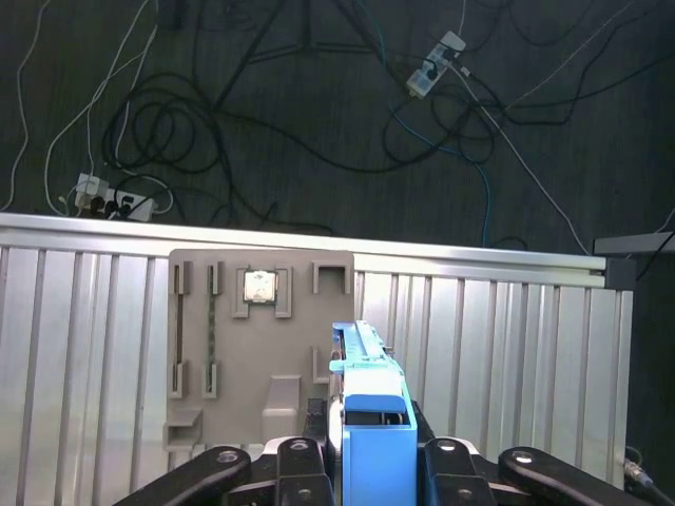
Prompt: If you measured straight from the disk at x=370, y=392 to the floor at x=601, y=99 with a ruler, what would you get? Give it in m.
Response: 1.63 m

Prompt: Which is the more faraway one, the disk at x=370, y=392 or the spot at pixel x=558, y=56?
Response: the spot at pixel x=558, y=56

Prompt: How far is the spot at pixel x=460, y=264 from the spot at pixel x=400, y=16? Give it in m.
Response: 1.16 m

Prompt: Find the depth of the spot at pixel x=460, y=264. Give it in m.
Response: 0.49 m

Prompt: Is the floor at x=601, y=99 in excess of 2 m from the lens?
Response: no

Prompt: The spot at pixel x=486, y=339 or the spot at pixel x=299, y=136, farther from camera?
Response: the spot at pixel x=299, y=136

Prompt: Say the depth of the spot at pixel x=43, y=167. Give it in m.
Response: 1.27 m

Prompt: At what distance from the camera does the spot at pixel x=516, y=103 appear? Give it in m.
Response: 1.36 m

